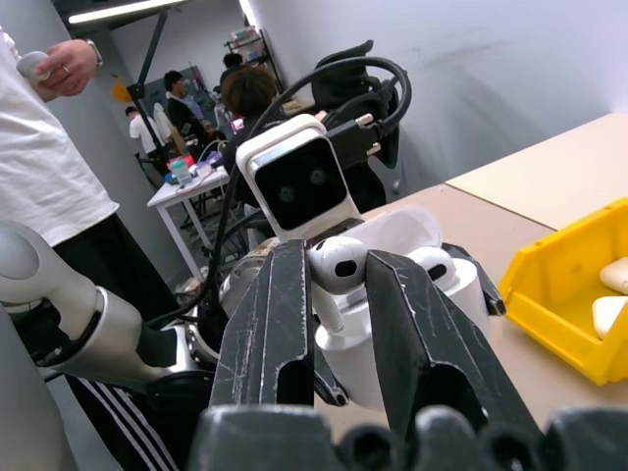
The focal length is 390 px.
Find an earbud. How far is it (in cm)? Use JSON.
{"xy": [339, 257], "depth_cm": 9.5}
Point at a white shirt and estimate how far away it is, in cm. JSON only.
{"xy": [51, 191], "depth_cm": 84.0}
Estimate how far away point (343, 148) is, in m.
0.202
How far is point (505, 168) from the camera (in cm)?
71.9
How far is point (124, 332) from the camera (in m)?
0.307
